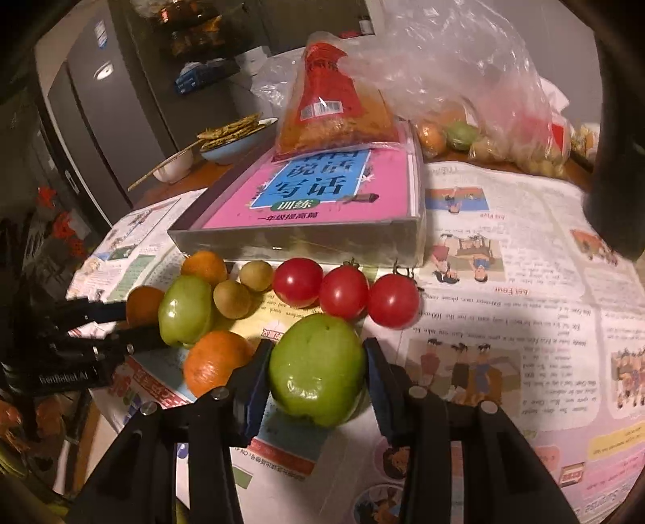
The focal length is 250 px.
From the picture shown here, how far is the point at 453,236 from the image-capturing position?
0.17m

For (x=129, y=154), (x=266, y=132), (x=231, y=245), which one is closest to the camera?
(x=231, y=245)

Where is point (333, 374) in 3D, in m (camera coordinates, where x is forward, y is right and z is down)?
(0.092, 0.005, 0.036)

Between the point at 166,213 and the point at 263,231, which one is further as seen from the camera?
the point at 166,213

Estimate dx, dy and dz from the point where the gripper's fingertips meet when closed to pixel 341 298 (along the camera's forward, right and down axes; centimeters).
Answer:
(0.2, 1.0, -2.7)

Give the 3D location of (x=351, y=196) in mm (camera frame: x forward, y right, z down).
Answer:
(218, 29, -79)

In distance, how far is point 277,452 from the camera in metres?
0.10

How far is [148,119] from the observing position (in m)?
0.64

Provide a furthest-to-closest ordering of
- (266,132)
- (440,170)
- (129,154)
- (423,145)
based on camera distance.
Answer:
(129,154) > (266,132) > (423,145) > (440,170)

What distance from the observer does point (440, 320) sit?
13.0 centimetres

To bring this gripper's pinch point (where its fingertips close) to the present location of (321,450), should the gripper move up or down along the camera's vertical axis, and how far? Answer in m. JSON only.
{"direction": "down", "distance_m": 0.044}

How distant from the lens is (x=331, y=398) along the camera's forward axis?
0.09m

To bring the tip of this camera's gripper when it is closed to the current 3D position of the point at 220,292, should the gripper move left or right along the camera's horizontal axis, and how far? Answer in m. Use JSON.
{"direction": "left", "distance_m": 0.066}

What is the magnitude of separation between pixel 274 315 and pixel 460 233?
0.15m

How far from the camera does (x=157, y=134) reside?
70.0 centimetres

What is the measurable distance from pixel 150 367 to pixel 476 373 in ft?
0.72

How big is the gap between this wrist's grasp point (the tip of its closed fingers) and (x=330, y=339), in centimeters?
3.0

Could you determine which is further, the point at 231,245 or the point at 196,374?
the point at 231,245

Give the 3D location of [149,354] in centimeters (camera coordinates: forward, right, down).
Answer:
(16.1, -13.9, 5.9)

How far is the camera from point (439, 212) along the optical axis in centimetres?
19.2

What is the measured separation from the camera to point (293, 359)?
0.10 meters

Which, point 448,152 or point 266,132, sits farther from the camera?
point 266,132

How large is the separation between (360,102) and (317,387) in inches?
13.71

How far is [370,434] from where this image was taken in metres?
0.10

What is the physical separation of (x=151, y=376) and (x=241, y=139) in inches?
16.35

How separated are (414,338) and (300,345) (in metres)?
0.07

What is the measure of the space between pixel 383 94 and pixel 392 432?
0.39m
